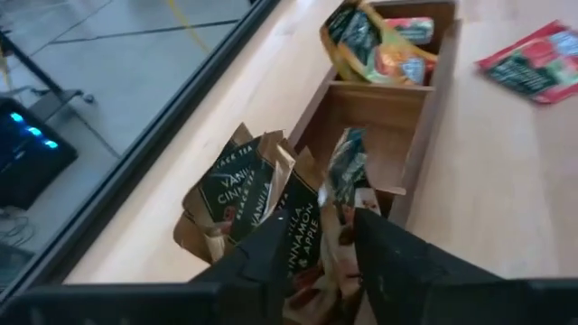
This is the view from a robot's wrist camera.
What's the remaining forward stroke to the red strawberry sachet at (533, 67)? 5.3 in
Where is the red strawberry sachet at (533, 67) left-right relative to the gripper fingers, and how far? right 6.8 in
